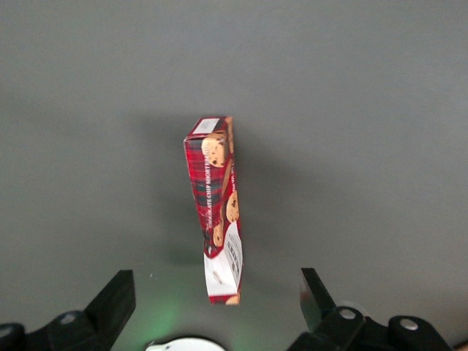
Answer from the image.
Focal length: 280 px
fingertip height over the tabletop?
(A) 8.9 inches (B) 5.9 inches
A
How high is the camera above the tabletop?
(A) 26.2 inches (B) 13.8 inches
B
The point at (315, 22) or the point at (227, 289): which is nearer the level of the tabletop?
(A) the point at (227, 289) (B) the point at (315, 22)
B
